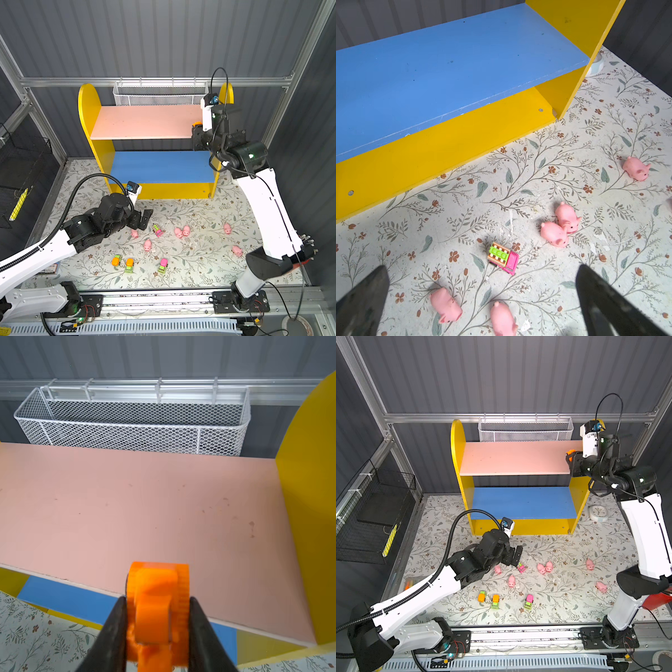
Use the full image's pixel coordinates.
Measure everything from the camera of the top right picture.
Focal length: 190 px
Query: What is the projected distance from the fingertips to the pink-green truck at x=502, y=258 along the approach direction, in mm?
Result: 132 millimetres
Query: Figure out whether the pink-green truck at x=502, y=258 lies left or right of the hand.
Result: right
